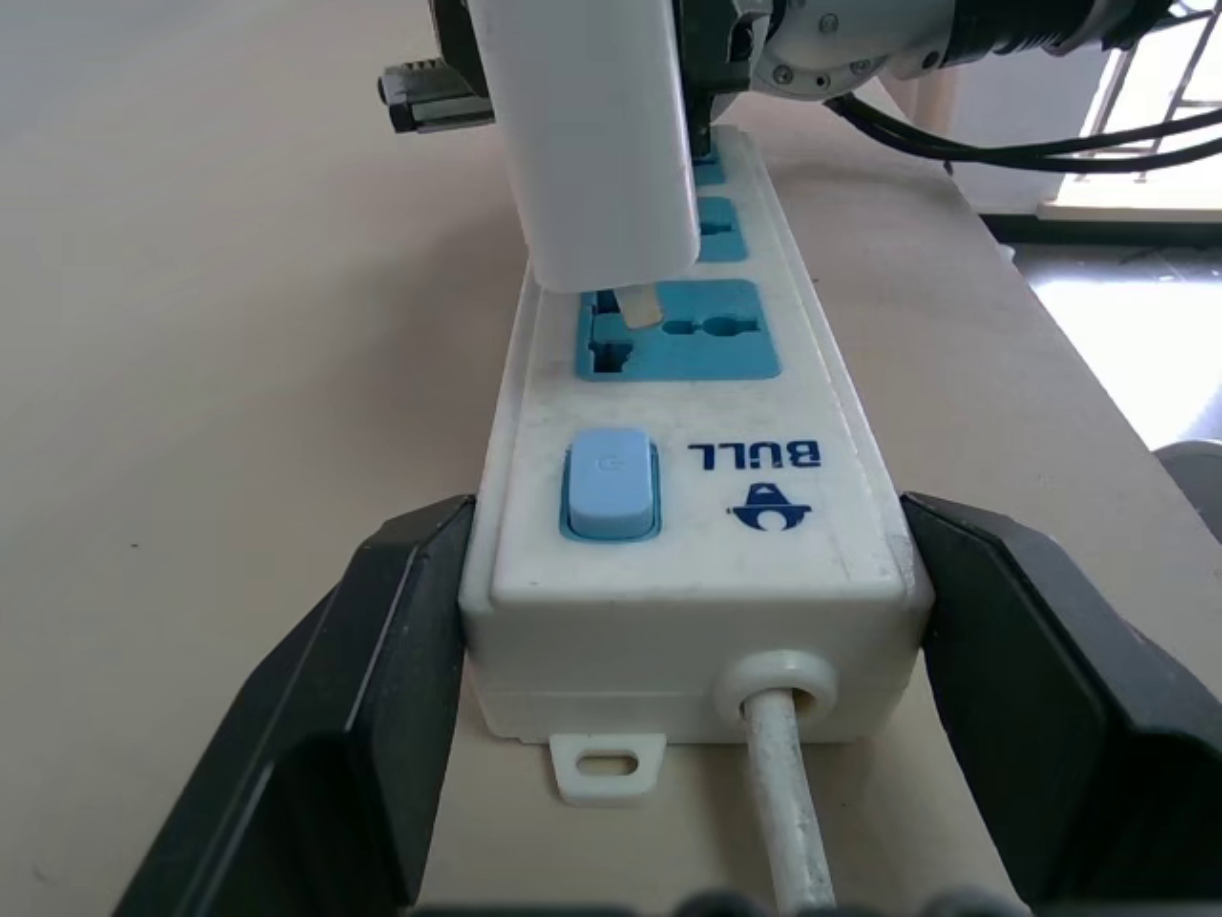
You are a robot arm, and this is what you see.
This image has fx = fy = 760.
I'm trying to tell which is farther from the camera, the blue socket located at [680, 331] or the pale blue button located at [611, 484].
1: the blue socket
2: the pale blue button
1: the blue socket
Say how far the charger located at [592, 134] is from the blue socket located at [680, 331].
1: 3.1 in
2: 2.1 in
2: 2.1 in
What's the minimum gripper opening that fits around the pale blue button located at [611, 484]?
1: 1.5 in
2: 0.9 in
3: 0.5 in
3: 0.5 in
